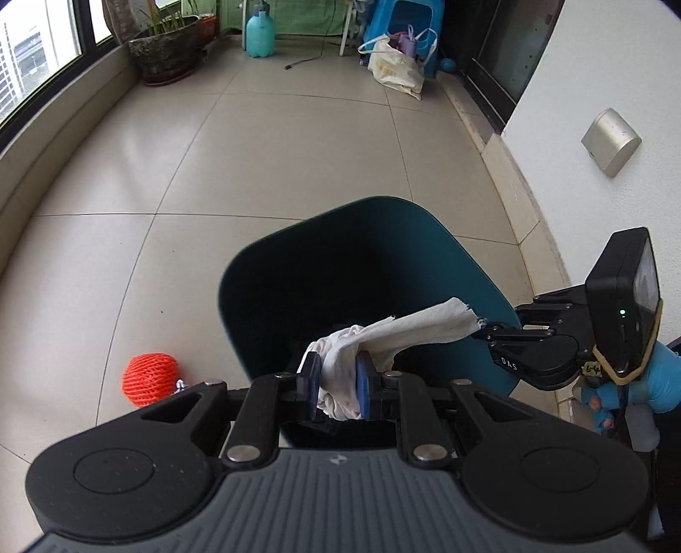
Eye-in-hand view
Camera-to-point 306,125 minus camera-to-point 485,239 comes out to 11.9 centimeters.
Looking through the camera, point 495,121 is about 89.7 centimeters away.
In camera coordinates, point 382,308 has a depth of 39.7 centimeters.
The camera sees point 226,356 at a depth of 46.0 centimeters.
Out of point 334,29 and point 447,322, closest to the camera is point 447,322.
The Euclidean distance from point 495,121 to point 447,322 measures 107.1 centimeters.
